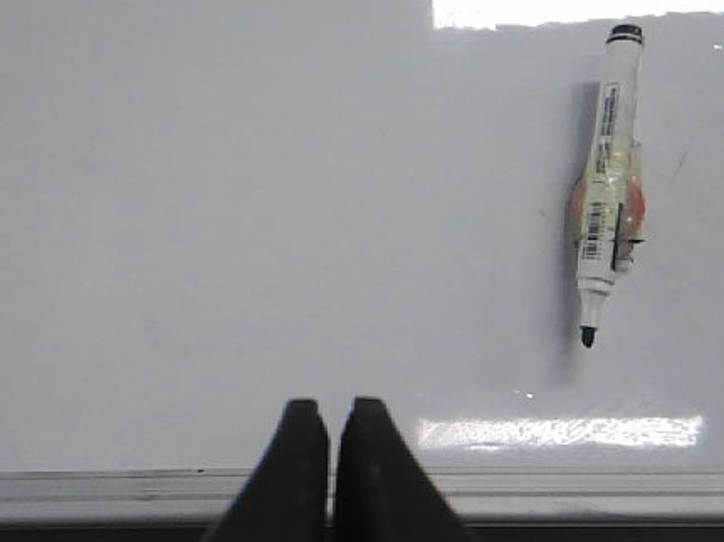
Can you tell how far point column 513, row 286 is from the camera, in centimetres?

34.7 cm

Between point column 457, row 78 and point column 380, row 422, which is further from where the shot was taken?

point column 457, row 78

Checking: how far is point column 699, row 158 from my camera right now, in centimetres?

36.3 cm

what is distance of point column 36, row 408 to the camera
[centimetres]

33.0 cm

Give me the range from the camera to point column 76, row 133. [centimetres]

35.9 cm

